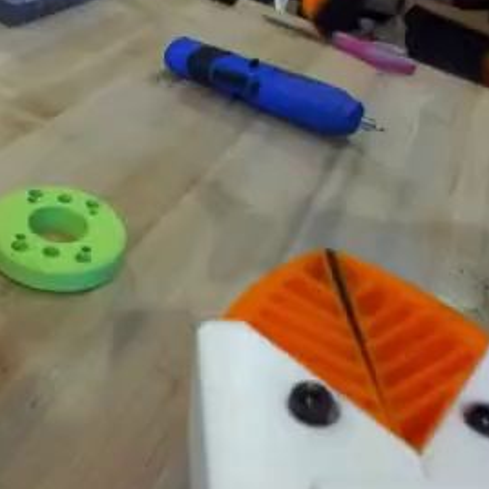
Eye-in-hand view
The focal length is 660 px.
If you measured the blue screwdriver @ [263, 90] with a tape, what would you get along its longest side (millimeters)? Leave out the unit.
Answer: 209
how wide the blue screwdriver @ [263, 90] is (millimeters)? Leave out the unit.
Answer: 46
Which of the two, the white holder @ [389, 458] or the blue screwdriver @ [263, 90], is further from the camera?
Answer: blue screwdriver
